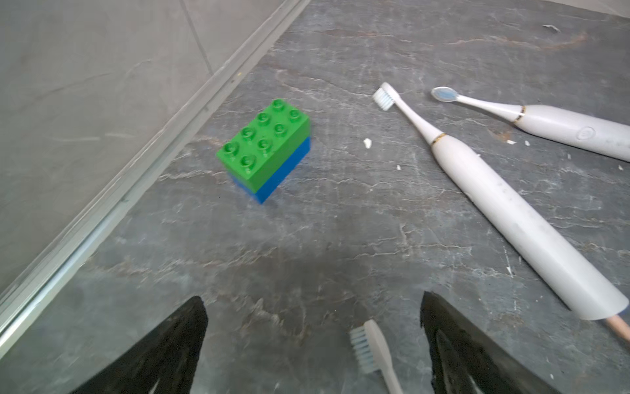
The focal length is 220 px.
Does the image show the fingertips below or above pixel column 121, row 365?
In the image, the fingertips are above pixel column 121, row 365.
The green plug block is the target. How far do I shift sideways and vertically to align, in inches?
Move the gripper 1.6 in left and 1.6 in up.
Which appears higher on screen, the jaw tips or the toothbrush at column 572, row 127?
In the frame, the toothbrush at column 572, row 127 appears higher than the jaw tips.
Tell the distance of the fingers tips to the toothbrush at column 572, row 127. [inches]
Estimated at 10.0 in.
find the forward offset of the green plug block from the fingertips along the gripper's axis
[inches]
3.2 in forward.
